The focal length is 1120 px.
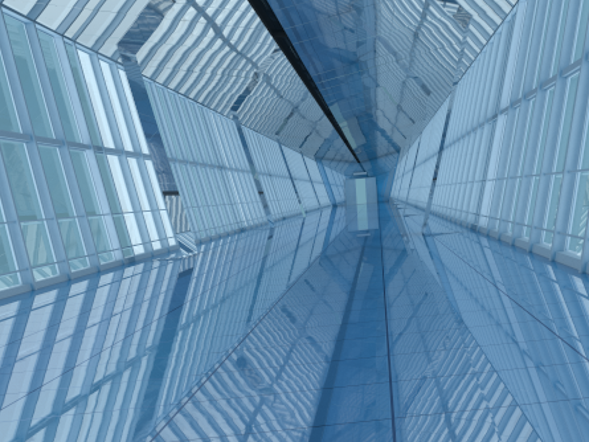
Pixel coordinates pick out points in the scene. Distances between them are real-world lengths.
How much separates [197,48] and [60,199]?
46.0 feet

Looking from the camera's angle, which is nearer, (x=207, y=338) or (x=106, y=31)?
(x=207, y=338)

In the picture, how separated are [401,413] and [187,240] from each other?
20.3 meters

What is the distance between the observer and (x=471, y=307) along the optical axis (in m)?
9.35

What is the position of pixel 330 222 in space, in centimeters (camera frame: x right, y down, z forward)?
(128, 5, 4301)

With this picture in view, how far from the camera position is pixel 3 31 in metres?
19.9

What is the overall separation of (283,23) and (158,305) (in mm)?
6681

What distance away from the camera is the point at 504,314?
867 centimetres

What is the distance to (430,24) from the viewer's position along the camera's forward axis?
23257 mm

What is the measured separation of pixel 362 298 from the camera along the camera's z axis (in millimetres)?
11143

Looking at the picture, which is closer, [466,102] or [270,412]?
[270,412]

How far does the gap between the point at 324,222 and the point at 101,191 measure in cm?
2048

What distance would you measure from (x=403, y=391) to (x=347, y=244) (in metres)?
17.4

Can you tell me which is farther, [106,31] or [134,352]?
[106,31]

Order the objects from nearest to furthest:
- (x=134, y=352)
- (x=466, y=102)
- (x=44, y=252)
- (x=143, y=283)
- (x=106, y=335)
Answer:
(x=134, y=352), (x=106, y=335), (x=143, y=283), (x=466, y=102), (x=44, y=252)

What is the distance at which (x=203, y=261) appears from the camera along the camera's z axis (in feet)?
71.9

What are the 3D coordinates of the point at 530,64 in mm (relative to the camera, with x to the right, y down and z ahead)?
(3966, -2458, 19320)

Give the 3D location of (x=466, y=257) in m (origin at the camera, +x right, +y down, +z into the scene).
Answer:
(2.24, 0.48, 15.60)

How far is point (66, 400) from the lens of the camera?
6868mm

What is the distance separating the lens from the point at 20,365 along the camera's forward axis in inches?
342

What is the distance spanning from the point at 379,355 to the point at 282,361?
589mm

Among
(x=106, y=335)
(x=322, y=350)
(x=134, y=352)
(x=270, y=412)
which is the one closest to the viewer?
(x=270, y=412)

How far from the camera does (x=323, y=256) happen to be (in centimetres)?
1960
